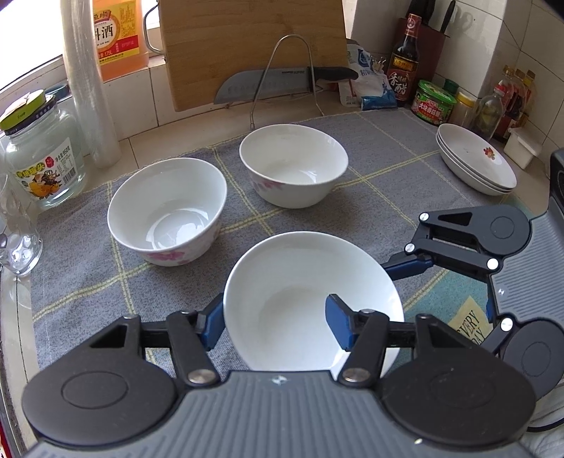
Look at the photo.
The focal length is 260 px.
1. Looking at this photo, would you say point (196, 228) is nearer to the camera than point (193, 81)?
yep
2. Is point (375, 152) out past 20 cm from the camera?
yep
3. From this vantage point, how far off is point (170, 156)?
32 cm
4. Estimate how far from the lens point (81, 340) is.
17 cm
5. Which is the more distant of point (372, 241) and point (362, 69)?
point (362, 69)
